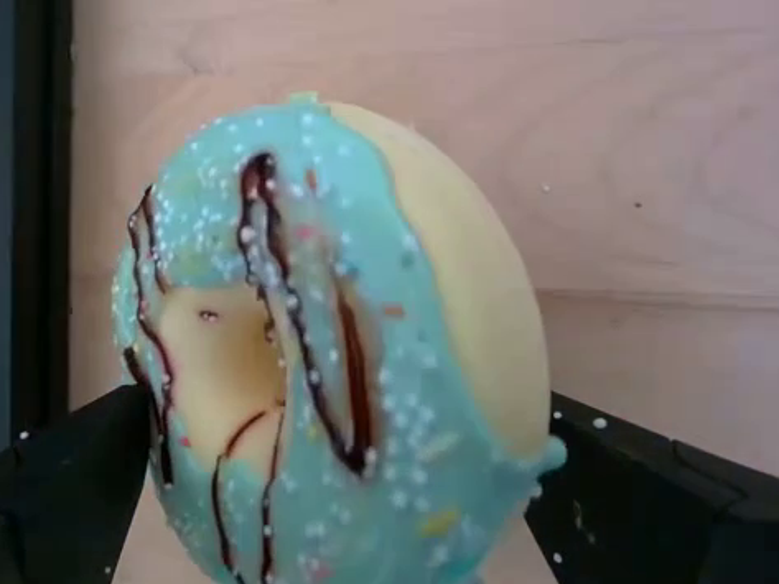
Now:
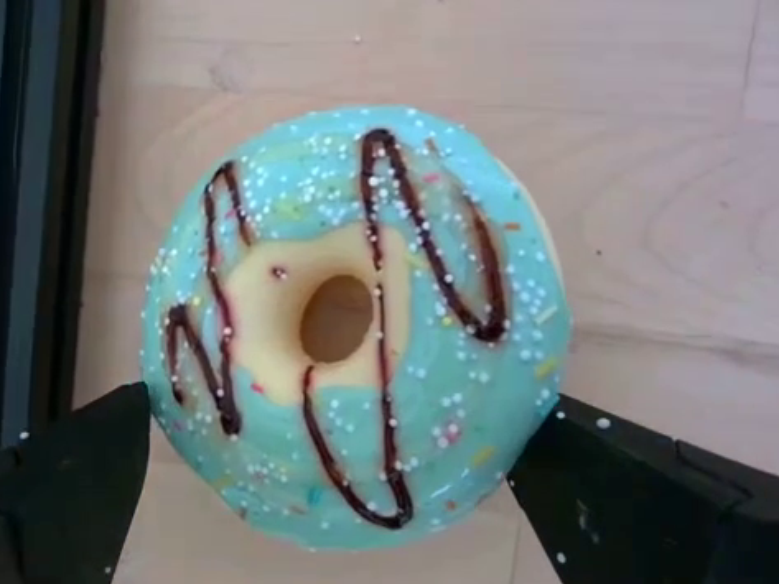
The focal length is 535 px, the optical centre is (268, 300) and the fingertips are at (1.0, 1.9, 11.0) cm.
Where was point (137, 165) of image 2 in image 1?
[114, 162]
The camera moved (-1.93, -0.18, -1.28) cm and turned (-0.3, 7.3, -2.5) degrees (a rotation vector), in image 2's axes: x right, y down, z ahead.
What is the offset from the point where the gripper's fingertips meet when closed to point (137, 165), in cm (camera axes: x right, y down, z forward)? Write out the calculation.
Match in image 1: (114, 162)
Lens distortion: small
With the camera's turn undone = (114, 162) rotated by (0.3, -7.3, 2.5) degrees = (43, 144)
Parallax in x = 43 - 137 = -94 px
Pixels from centre = 43 - 268 = -225 px
Depth = (focal length · move right - pixels from centre · move ahead) / parallax = (535 · (-1.93) - (-225) · (-1.28)) / (-94) = (-1032.55 - 288) / (-94) = -1320.55 / (-94) = 14.0 cm
Right of the camera = (x - centre x) · depth / focal length = (137 - 268) · 14.0 / 535 = -3.4 cm
Down from the camera = (y - centre y) · depth / focal length = (165 - 300) · 14.0 / 535 = -3.5 cm
Offset = (right, down, depth) - fingertips = (-3.4, -3.5, 14.0) - (1.0, 1.9, 11.0) = (-4.4, -5.4, 3.0) cm
Between the fingers? no
